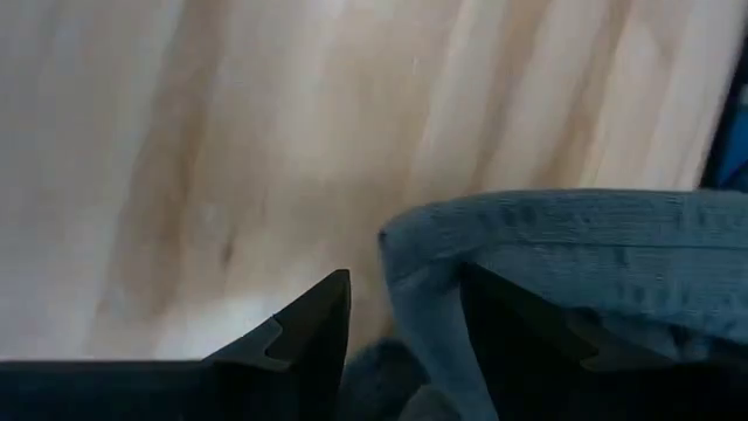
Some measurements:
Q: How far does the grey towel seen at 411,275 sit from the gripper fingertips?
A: 0.4 inches.
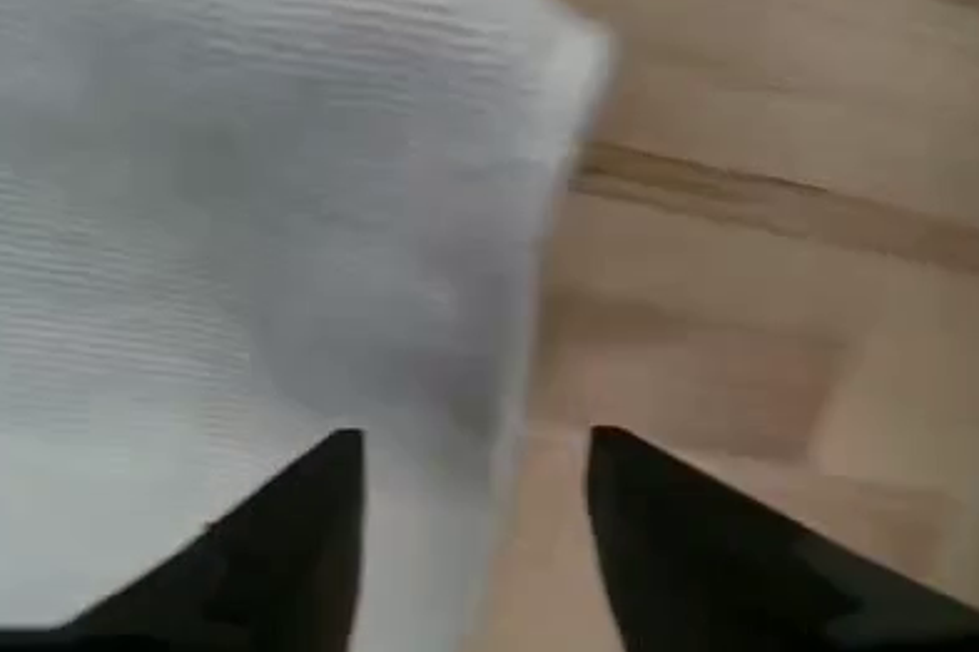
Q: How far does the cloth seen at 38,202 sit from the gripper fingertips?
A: 2.8 inches.
